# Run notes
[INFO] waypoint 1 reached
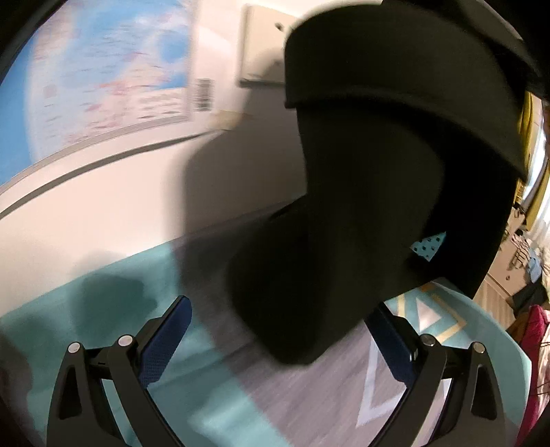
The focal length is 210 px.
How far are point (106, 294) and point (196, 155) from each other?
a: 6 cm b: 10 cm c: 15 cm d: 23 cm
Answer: c
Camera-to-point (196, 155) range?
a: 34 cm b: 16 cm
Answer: b
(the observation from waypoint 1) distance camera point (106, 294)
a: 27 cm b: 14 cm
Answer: b
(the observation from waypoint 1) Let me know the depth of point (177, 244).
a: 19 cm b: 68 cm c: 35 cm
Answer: a
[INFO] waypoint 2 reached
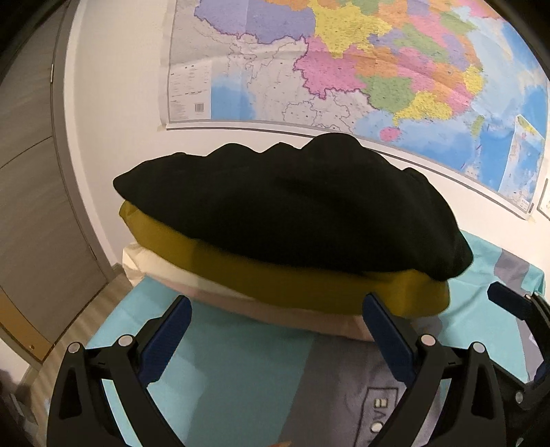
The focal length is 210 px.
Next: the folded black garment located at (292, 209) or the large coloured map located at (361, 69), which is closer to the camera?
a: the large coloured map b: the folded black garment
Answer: b
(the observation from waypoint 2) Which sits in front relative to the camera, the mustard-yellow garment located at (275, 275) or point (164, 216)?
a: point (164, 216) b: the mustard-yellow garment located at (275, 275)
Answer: b
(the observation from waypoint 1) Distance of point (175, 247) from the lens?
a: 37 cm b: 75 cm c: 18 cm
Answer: c
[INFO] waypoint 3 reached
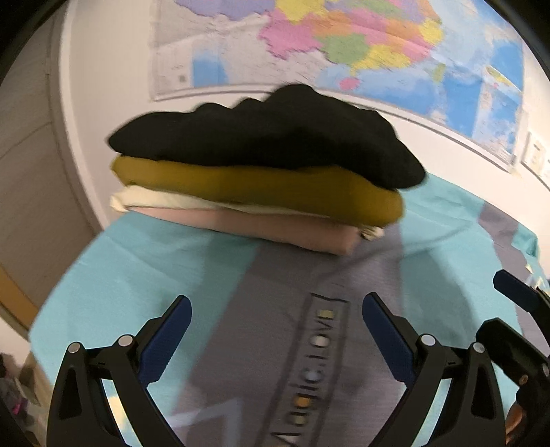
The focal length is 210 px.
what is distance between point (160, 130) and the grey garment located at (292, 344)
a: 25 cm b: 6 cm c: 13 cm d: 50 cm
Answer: a
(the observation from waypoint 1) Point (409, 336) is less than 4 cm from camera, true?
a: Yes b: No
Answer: b
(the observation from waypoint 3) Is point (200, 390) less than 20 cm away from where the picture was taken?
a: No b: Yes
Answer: b
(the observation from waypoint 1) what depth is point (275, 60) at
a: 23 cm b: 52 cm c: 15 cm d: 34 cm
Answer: c
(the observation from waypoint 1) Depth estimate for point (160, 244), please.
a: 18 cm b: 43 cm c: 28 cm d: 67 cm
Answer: a
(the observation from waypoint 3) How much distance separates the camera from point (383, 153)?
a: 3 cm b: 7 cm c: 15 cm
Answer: c
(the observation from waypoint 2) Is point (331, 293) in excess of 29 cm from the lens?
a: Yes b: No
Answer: b
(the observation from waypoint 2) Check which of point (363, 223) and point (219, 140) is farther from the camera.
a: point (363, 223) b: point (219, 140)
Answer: b
